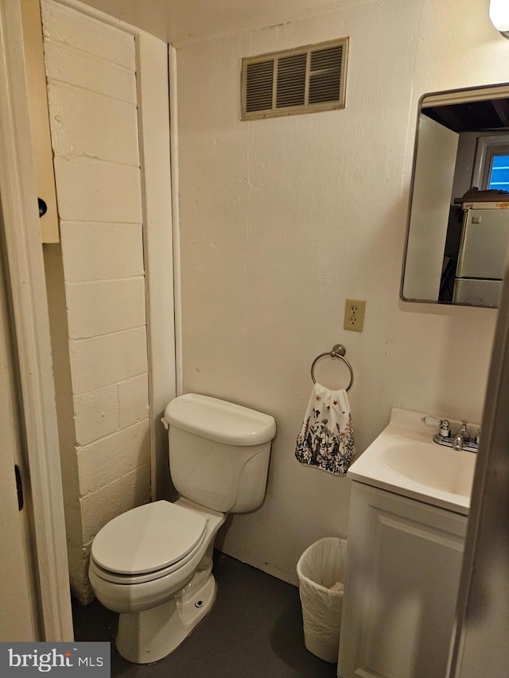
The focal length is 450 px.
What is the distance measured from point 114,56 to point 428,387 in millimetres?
1613

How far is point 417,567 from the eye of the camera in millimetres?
1249

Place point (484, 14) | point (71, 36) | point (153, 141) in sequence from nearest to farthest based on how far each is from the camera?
1. point (484, 14)
2. point (71, 36)
3. point (153, 141)

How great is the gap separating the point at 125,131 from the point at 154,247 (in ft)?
1.47

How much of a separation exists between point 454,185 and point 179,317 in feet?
3.98

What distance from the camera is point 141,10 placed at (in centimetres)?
150

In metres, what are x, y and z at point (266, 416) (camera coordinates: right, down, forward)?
(0.05, 0.32, 1.86)

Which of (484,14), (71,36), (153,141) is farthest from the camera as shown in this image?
(153,141)

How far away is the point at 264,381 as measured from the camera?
1.88 m

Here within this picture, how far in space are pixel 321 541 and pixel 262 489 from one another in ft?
1.01

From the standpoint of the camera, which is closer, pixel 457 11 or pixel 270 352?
pixel 457 11

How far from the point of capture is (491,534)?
0.41m

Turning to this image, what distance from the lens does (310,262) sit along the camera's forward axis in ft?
5.52

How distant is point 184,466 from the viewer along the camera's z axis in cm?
188

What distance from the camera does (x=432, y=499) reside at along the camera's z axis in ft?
3.88

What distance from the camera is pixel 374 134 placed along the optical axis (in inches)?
58.2

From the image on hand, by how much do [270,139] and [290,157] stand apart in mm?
109

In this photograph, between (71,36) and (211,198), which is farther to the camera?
(211,198)

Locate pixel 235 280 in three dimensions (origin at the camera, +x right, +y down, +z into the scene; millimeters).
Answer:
(-81, -241, 1871)

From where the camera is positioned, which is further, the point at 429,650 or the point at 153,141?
the point at 153,141

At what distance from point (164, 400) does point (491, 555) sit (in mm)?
1762

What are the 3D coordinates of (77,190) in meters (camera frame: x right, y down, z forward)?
(-0.62, -0.52, 1.58)

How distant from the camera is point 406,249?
1.48 m
